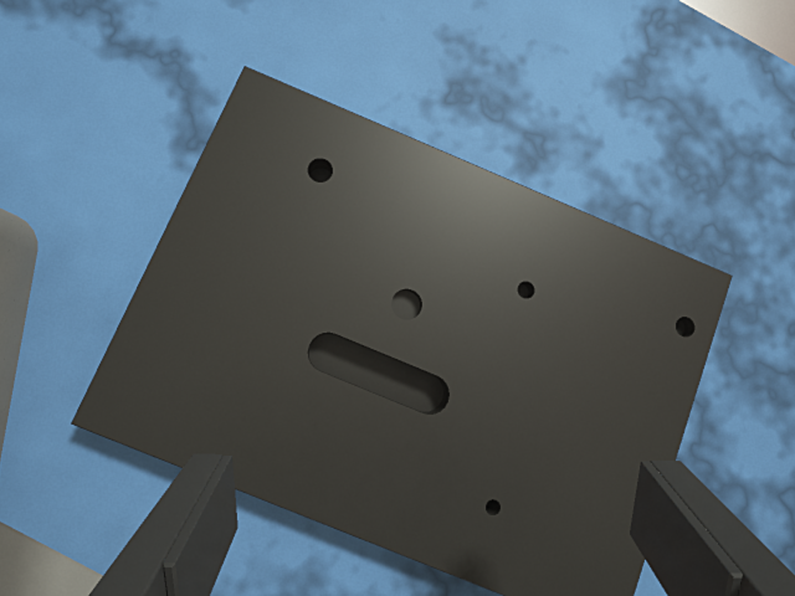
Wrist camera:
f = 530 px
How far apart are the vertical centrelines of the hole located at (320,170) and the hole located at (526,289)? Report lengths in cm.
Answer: 8.6
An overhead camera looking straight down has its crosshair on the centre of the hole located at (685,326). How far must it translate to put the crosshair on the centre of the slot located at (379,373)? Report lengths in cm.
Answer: 11.5
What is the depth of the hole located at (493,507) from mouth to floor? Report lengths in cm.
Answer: 1.1
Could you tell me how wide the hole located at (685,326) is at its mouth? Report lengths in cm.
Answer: 0.8
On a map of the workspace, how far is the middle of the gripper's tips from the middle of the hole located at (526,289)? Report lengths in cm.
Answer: 7.2
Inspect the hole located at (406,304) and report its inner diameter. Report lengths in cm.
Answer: 1.1
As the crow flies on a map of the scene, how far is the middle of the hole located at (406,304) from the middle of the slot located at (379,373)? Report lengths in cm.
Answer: 2.6
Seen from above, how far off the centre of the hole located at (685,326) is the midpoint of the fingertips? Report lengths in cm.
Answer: 11.4
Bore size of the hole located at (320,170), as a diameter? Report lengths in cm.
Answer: 0.9
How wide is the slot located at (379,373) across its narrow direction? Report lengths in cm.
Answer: 1.4
